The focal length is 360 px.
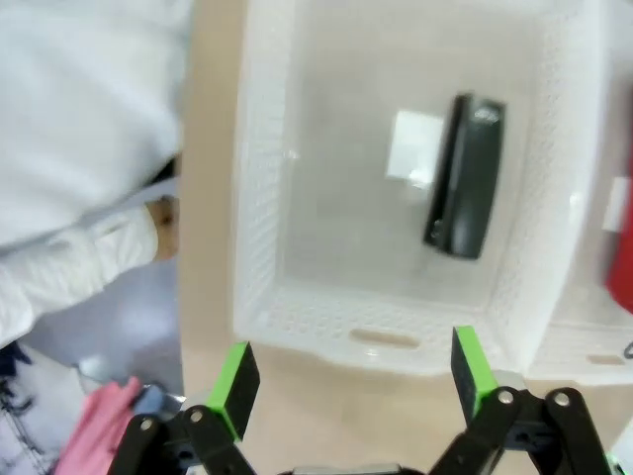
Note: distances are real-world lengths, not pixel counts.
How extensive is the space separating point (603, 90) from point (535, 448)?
0.958ft

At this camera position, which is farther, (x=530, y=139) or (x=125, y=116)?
(x=125, y=116)

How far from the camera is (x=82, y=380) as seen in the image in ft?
5.654

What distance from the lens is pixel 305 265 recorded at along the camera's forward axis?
0.978 ft

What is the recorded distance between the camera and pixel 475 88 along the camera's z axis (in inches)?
9.29

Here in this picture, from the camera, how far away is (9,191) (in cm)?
20.4

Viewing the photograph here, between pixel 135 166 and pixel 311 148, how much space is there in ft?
0.574

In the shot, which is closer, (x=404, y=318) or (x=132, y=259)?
(x=404, y=318)

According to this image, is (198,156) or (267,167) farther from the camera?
(198,156)

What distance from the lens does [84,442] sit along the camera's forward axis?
111.2cm

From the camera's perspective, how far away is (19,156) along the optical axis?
7.71 inches

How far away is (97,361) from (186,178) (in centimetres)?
187.9

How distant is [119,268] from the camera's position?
35.4 cm

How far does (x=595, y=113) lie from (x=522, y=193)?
97 millimetres

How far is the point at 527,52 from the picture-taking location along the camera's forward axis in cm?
21.8

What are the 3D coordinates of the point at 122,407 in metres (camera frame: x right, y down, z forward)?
(-0.886, 0.747, 1.343)

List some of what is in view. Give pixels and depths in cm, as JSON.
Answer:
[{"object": "basket", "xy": [260, 228], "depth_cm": 24.1}, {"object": "stapler", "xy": [467, 175], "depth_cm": 21.4}]

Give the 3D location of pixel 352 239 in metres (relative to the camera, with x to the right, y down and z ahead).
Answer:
(0.028, -0.002, 0.286)
